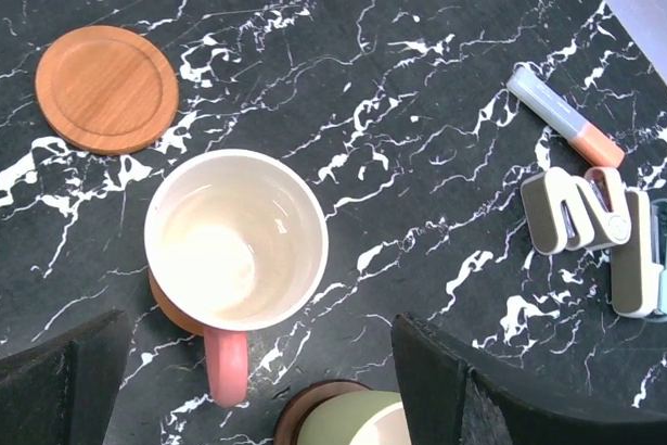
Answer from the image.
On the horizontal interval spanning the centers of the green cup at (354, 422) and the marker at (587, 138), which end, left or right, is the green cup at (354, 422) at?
left
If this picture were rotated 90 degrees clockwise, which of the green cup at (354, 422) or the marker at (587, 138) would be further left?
the green cup
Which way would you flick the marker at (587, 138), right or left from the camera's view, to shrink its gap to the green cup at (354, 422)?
left
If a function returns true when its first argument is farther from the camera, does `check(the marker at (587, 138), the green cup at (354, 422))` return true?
yes
